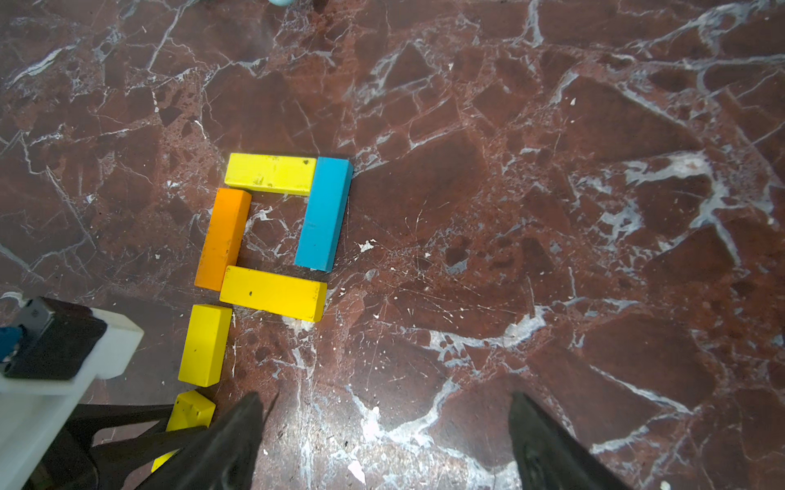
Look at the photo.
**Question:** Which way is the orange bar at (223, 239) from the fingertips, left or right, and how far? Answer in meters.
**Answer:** left 0.146 m

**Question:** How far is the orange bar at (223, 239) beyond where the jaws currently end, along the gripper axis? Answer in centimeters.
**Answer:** 16.2 cm

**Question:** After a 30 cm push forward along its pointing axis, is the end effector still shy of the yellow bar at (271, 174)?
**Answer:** no

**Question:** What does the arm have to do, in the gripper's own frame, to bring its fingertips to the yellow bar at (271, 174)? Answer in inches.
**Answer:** left 4.1 in, up 1.2 in, forward 7.4 in

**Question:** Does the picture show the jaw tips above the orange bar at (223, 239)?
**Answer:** no

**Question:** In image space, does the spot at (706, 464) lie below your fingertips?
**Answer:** yes

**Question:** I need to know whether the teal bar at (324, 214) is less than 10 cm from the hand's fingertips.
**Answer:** no

